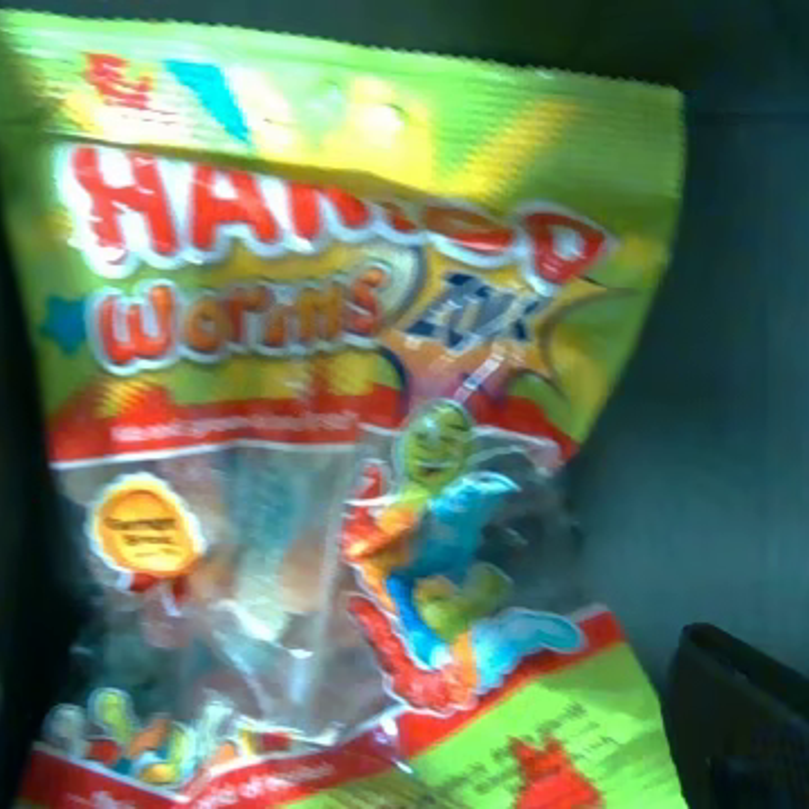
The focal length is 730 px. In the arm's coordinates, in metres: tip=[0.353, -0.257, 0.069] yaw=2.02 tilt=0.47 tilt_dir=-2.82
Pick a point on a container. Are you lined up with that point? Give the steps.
Container: at (805, 473)
Going straight down, the gripper lands at: (305, 577)
Offset right in the image ≈ 0.120 m
Offset up in the image ≈ 0.019 m
Image right, in the arm's axes = (cos(yaw), sin(yaw)) = (cos(2.02), sin(2.02)) = (-0.434, 0.901)
Image up, in the arm's axes = (-sin(yaw), cos(yaw)) = (-0.901, -0.434)
Move = offset right × image right + offset up × image up = 0.120 × (-0.434, 0.901) + 0.019 × (-0.901, -0.434) = (-0.069, 0.100) m
Goal = tip + move = (0.353, -0.257) + (-0.069, 0.100) = (0.284, -0.157) m
Distance to move = √((-0.069)² + 0.100²) = 0.121 m
Lined up (within 0.02 m)? 0.121 ≥ 0.02, so no
